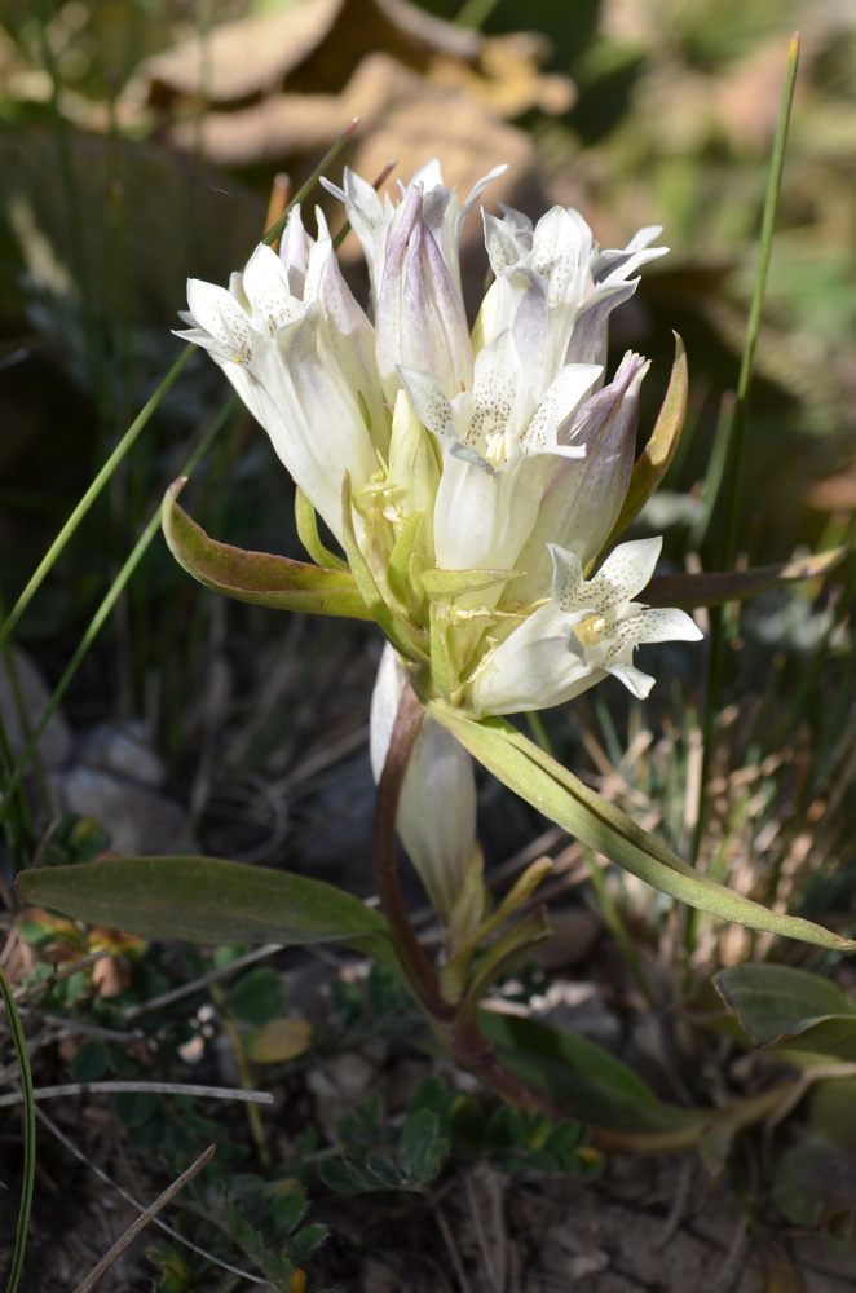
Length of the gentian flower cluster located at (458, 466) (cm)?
11.9 centimetres
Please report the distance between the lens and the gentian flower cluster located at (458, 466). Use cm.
25.6 centimetres
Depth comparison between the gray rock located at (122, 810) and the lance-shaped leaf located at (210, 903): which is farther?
the gray rock
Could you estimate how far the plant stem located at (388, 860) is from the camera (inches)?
11.2 inches
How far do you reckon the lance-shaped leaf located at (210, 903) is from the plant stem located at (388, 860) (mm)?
31 millimetres
